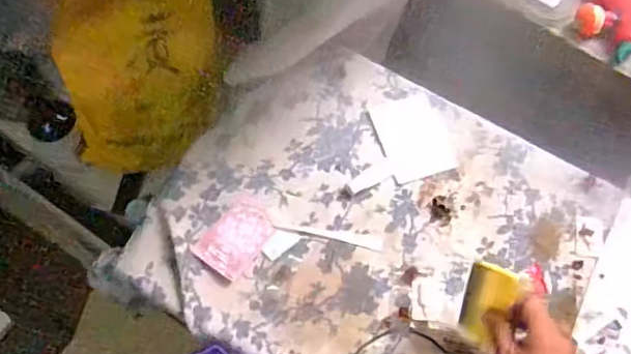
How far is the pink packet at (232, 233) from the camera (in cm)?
65.1
